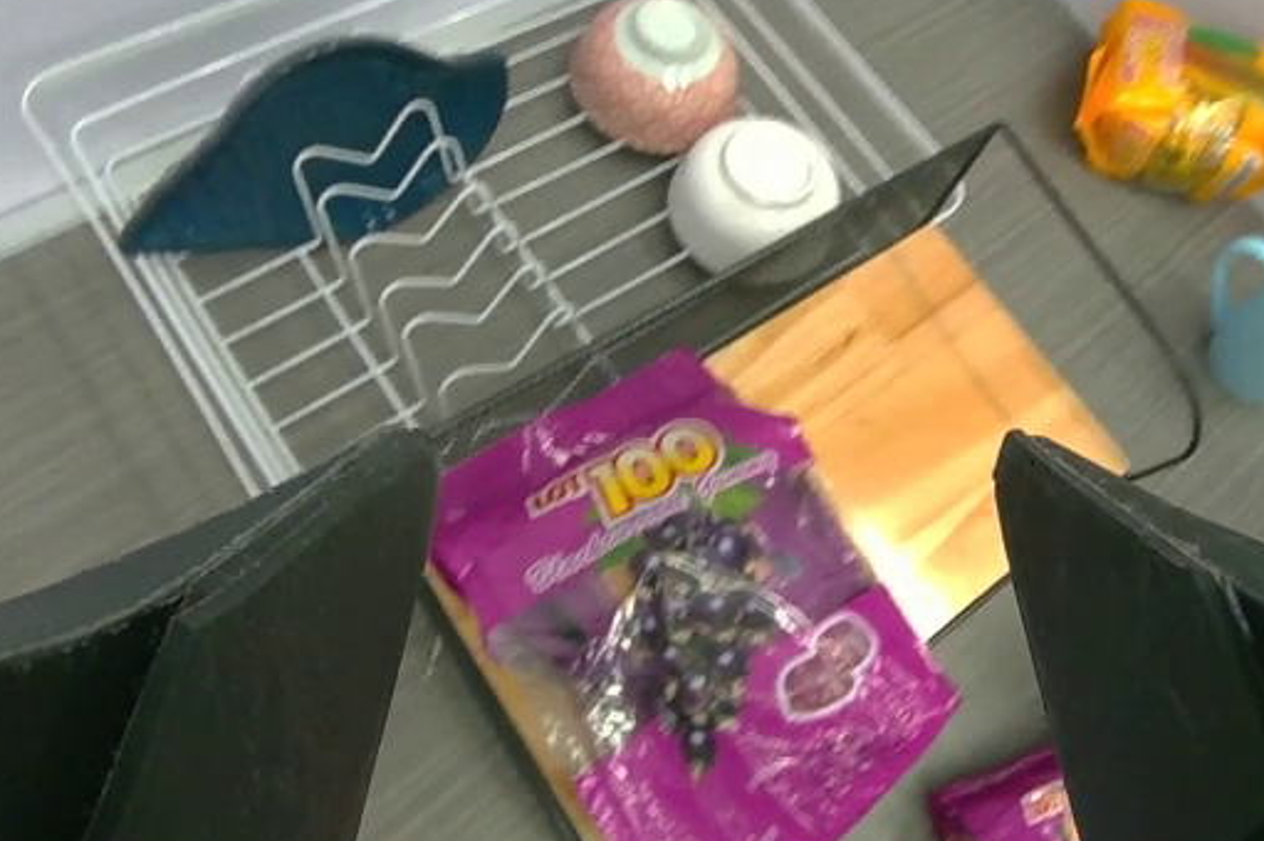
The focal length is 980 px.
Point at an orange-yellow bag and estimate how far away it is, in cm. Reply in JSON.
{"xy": [1193, 110], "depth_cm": 68.3}
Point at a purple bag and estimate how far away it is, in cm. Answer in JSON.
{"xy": [1007, 827], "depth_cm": 48.2}
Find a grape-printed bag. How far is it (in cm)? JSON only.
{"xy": [649, 552], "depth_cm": 30.9}
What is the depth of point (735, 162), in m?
0.587
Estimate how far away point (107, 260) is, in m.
0.558
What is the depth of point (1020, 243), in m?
0.699
